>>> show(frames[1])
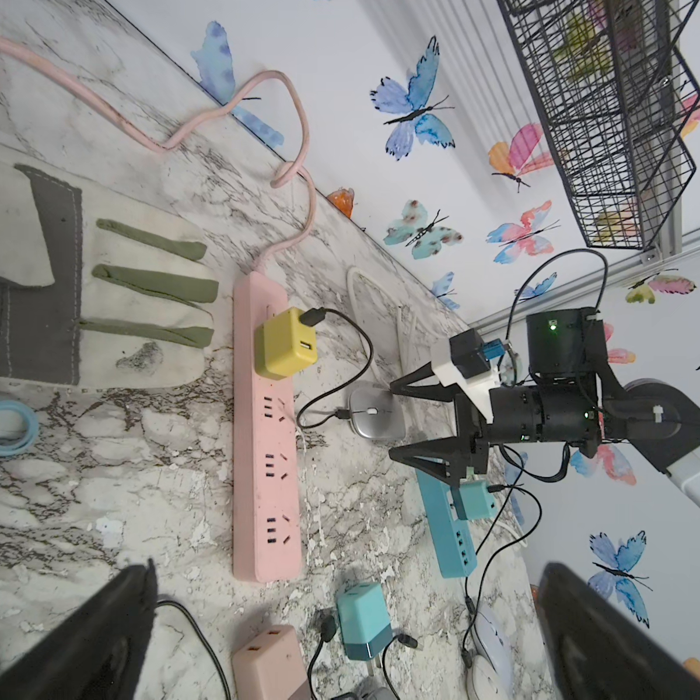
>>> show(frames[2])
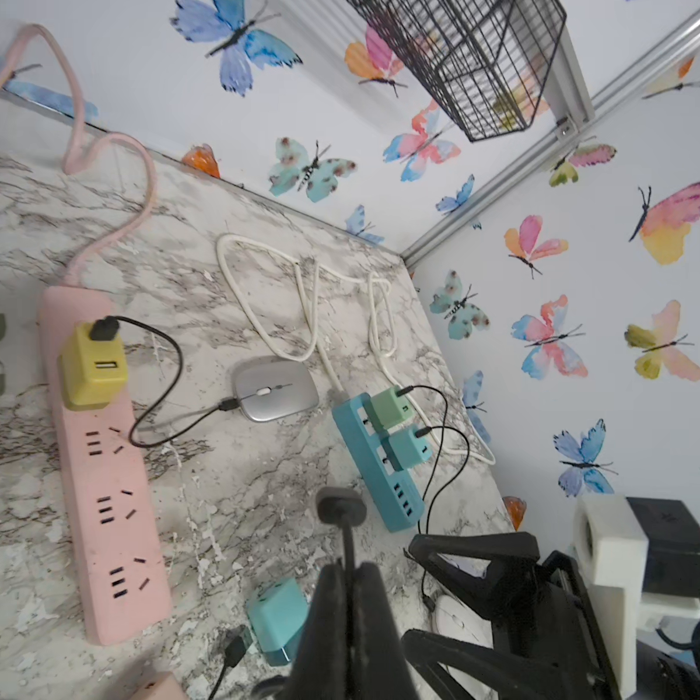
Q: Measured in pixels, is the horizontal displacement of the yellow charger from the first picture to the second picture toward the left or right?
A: left
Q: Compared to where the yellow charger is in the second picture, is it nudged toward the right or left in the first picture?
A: right
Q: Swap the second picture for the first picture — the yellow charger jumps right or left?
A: right
